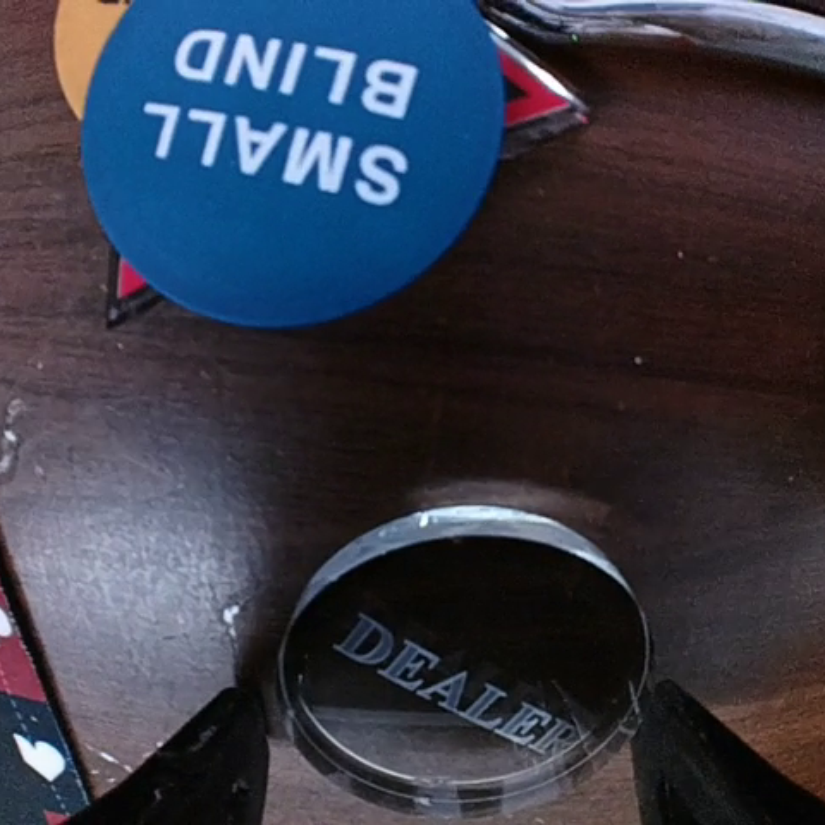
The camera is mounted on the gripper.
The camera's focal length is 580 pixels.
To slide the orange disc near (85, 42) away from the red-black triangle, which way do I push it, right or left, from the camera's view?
left
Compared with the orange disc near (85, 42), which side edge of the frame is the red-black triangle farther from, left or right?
left
